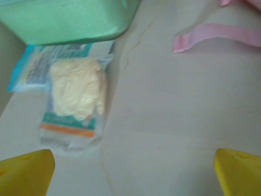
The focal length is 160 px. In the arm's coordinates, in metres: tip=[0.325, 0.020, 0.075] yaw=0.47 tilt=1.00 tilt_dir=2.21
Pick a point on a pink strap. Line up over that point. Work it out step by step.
Pink strap: at (216, 34)
Spot straight below the gripper: (150, 169)
Gap right in the image: about 0.084 m
Gap up in the image: about 0.129 m
Image right, in the arm's axes = (cos(yaw), sin(yaw)) = (cos(0.47), sin(0.47)) = (0.892, 0.453)
Image up, in the arm's axes = (-sin(yaw), cos(yaw)) = (-0.453, 0.892)
Move = gap right * image right + gap up * image up = 0.084 * (0.892, 0.453) + 0.129 * (-0.453, 0.892) = (0.016, 0.153) m
New position = tip + move = (0.325, 0.020) + (0.016, 0.153) = (0.341, 0.173) m
Distance to move = sqrt(0.016^2 + 0.153^2) = 0.154 m
Lined up to begin with (within 0.02 m)? 0.154 >= 0.02, so no
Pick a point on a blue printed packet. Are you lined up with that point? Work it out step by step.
Blue printed packet: at (30, 69)
Spot straight below the gripper: (150, 169)
Gap right in the image: about -0.183 m
Gap up in the image: about 0.151 m
Image right, in the arm's axes = (cos(yaw), sin(yaw)) = (cos(0.47), sin(0.47)) = (0.892, 0.453)
Image up, in the arm's axes = (-sin(yaw), cos(yaw)) = (-0.453, 0.892)
Move = gap right * image right + gap up * image up = -0.183 * (0.892, 0.453) + 0.151 * (-0.453, 0.892) = (-0.232, 0.052) m
New position = tip + move = (0.325, 0.020) + (-0.232, 0.052) = (0.093, 0.072) m
Distance to move = sqrt((-0.232)^2 + 0.052^2) = 0.238 m
Lined up (within 0.02 m)? 0.238 >= 0.02, so no
